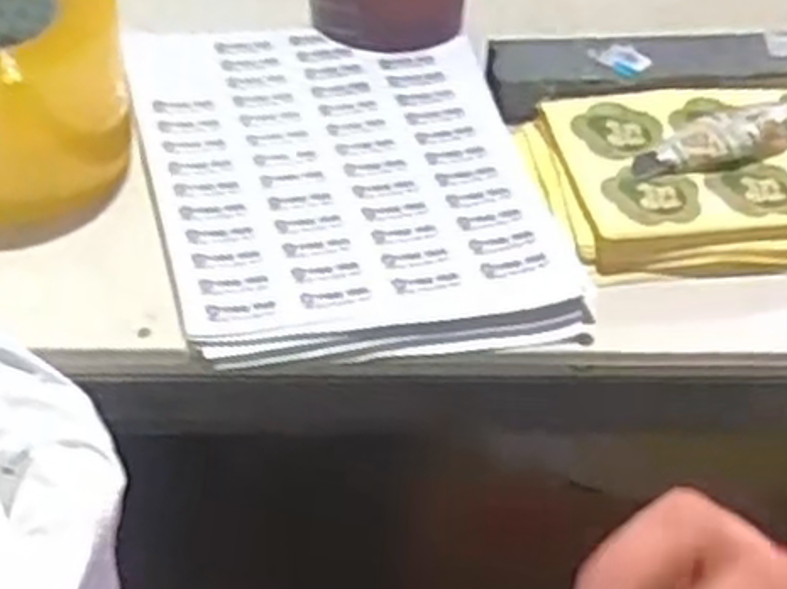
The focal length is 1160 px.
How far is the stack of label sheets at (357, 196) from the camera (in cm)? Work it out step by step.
Endpoints: (160, 240), (569, 240)
True span ≈ 23.3 cm
Apparent span = 569 - 160 = 409 px
Distance from the camera = focal length · true span / apparent span = 1160 · 23.3 / 409 = 66.1 cm
